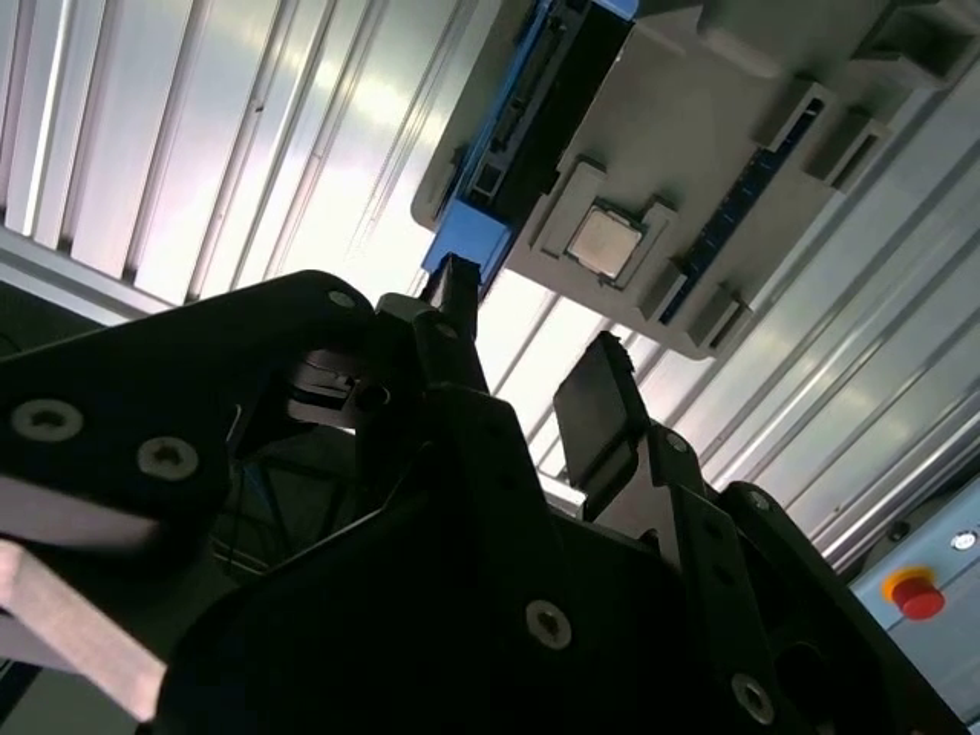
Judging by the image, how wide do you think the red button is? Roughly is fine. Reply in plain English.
The red button: about 3 centimetres.

